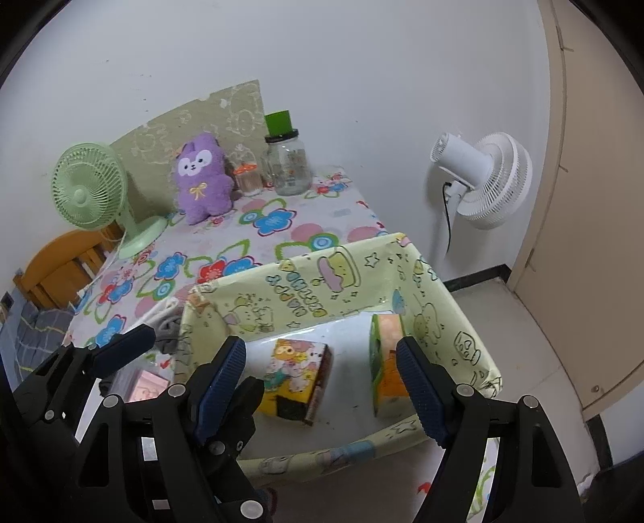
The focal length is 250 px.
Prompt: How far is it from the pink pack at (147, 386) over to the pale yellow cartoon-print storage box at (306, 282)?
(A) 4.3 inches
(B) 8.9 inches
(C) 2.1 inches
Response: B

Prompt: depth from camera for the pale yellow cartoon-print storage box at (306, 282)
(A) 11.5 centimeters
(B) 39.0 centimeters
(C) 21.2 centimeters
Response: C

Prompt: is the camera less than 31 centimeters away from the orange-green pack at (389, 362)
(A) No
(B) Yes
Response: B

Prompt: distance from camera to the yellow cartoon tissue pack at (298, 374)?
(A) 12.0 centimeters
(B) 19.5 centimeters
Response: B

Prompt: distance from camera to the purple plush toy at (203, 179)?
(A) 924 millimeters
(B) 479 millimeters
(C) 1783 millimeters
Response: B

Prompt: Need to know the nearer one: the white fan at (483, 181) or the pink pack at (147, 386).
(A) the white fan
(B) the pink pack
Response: B

